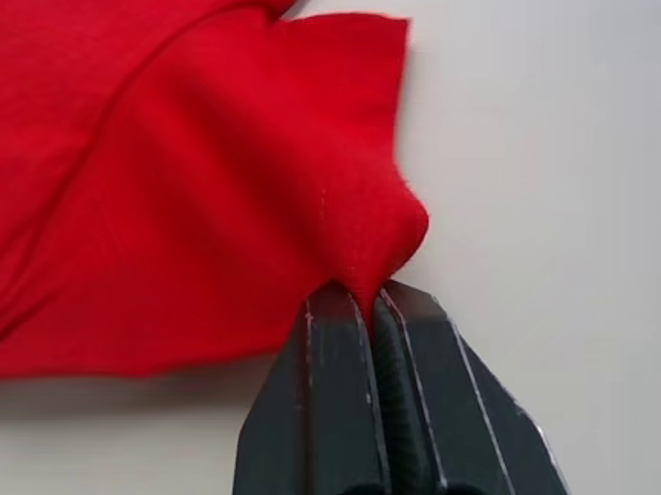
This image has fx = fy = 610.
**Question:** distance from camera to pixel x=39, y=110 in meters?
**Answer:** 0.154 m

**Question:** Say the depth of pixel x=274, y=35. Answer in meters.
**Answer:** 0.164 m

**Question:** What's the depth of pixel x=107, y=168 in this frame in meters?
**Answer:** 0.139 m

